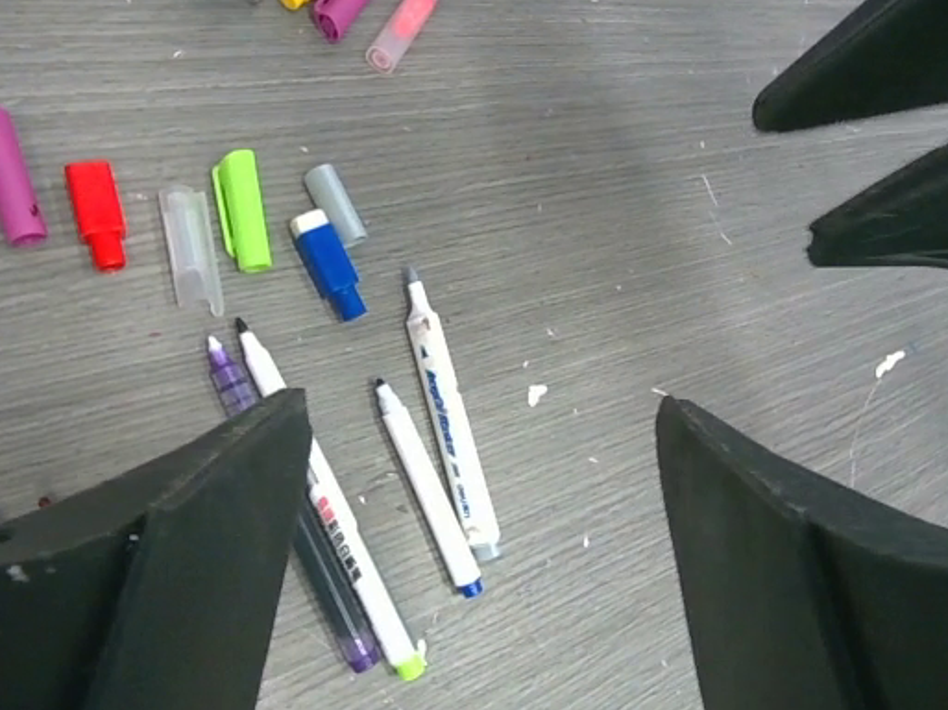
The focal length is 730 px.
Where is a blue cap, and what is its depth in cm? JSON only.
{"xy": [316, 241], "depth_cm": 25.4}
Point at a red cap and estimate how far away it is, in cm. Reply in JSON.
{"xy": [91, 178], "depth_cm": 22.4}
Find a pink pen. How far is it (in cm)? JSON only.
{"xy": [411, 15], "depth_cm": 29.6}
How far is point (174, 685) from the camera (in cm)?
8.9
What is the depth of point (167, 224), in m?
0.237
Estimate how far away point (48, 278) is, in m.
0.223
